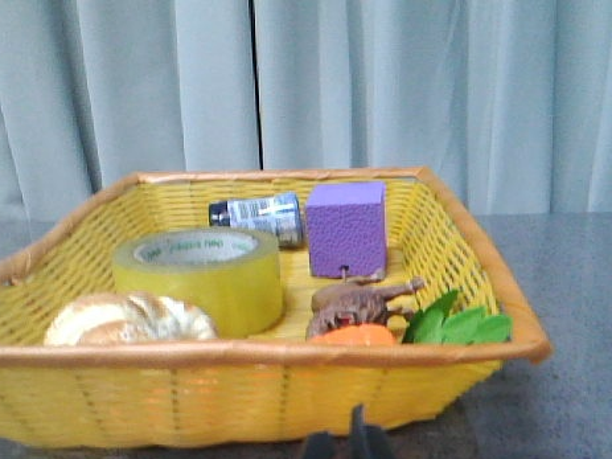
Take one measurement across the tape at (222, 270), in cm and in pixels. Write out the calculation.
Real span ~ 10.4 cm
Edges: (115, 282), (279, 282)
Apparent span = 279 - 115 = 164 px
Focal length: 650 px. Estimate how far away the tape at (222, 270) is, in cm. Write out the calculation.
Depth = focal length * real span / apparent span = 650 * 10.4 / 164 = 41.2 cm
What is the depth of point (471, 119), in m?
0.74
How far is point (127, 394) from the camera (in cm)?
26.8
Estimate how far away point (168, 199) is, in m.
0.60
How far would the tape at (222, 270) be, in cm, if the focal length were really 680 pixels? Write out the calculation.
Depth = focal length * real span / apparent span = 680 * 10.4 / 164 = 43.1 cm
